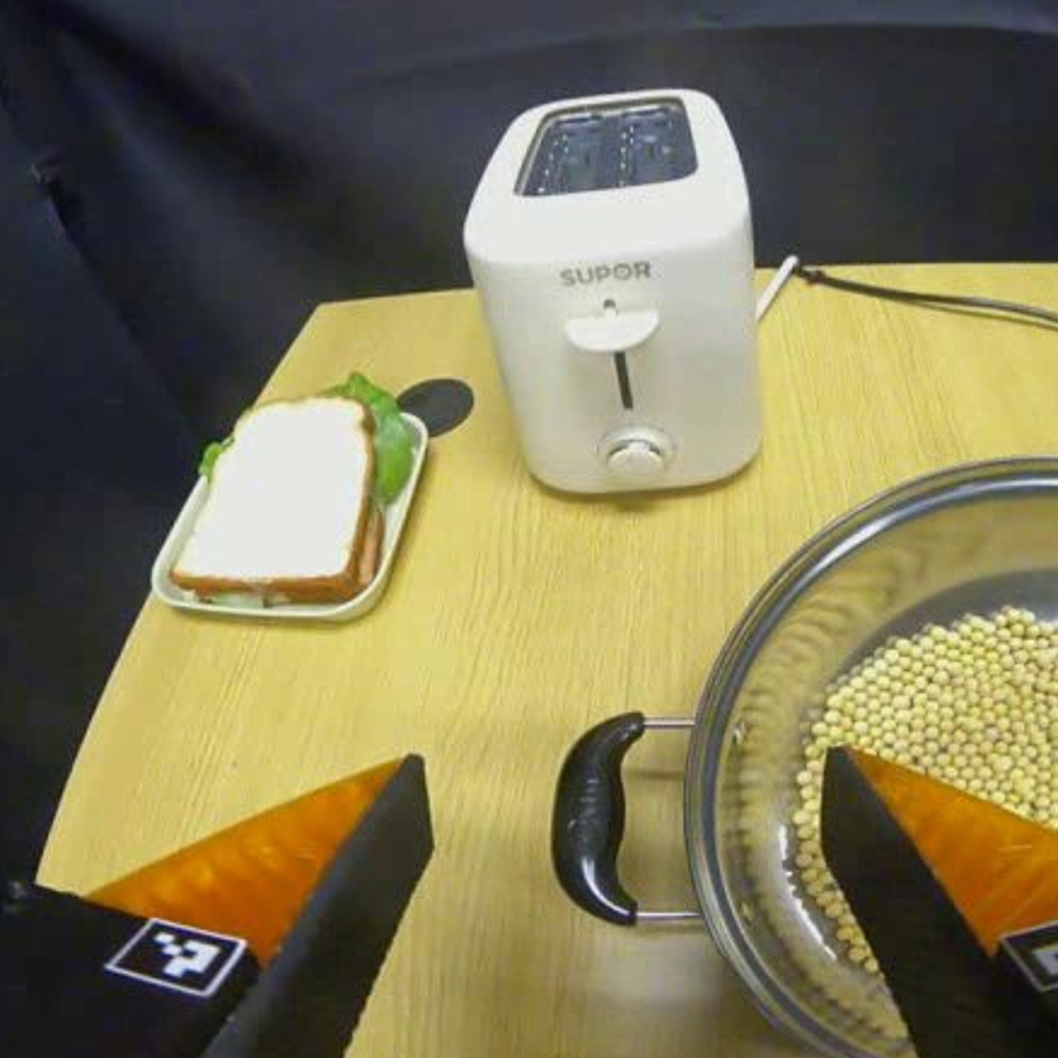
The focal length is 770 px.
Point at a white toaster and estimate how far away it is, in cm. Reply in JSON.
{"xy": [607, 225], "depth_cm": 29.3}
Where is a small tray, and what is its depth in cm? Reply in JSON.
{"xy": [189, 600], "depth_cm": 32.5}
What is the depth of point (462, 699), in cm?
30.1
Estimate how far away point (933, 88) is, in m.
0.568
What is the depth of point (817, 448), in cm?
39.4
